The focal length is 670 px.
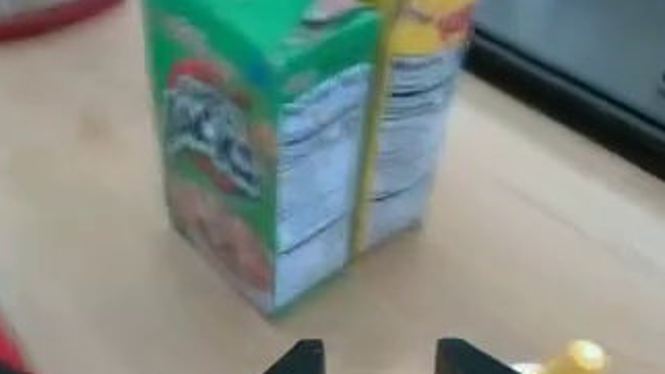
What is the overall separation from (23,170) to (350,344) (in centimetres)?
18.0

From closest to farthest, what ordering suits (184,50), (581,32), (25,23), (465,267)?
(184,50) < (465,267) < (25,23) < (581,32)

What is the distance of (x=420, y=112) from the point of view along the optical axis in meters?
0.241

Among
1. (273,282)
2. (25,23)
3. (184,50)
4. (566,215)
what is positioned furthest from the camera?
(25,23)

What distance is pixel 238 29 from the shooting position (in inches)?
7.42

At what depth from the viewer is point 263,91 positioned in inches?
7.55

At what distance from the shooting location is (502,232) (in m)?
0.310

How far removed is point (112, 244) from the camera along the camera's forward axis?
287 millimetres

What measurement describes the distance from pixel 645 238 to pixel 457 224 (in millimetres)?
89

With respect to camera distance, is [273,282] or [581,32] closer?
[273,282]

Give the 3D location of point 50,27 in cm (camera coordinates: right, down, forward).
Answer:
(-16.7, -9.3, 39.7)

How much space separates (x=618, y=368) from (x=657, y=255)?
72 mm

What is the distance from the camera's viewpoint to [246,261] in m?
0.251

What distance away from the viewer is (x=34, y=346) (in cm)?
24.6

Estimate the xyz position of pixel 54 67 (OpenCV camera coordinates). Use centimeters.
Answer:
(-15.7, -6.7, 37.9)

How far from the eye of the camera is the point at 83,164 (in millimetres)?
323

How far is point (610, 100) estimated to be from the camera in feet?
1.183

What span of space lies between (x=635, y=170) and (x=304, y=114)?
0.729 feet

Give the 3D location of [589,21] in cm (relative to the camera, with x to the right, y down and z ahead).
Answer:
(81.9, -52.1, 220.5)

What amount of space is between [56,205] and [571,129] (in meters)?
0.267

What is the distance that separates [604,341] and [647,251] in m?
0.062

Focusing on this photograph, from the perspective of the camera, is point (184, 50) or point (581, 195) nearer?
point (184, 50)

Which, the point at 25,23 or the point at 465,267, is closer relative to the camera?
the point at 465,267
